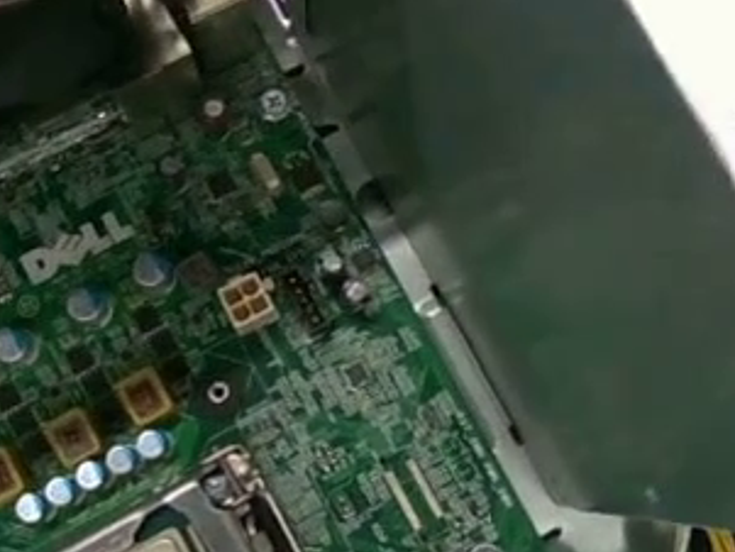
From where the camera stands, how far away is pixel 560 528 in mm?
231

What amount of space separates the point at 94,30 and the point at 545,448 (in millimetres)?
128

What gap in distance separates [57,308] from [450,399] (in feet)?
0.310

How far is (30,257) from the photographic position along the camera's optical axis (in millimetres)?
228

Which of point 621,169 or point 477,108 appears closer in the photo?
point 621,169

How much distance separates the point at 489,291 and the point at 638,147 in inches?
3.67

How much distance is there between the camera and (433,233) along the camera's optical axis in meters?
0.215

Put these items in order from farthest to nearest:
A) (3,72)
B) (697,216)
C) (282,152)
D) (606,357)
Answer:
(282,152) > (3,72) > (606,357) > (697,216)

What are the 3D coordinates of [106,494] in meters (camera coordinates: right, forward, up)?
(-0.059, 0.217, -0.050)

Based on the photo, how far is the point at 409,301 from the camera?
0.231m

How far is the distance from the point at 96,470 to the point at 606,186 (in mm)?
139

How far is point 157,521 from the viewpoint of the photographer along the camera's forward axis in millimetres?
214

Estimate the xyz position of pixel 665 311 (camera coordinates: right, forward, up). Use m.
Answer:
(0.037, 0.119, -0.004)

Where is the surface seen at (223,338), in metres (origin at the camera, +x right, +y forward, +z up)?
(-0.034, 0.227, -0.015)

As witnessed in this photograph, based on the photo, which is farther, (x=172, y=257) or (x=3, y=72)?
(x=172, y=257)

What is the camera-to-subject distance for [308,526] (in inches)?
8.62

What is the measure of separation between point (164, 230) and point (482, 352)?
0.266 feet

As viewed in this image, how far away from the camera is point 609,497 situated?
183mm

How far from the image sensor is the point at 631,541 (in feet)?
0.756

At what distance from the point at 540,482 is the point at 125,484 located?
9.8cm

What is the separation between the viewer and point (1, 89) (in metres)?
0.178

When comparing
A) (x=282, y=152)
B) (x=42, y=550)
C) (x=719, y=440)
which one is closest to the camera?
(x=719, y=440)

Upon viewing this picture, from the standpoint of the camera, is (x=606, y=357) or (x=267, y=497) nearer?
(x=606, y=357)
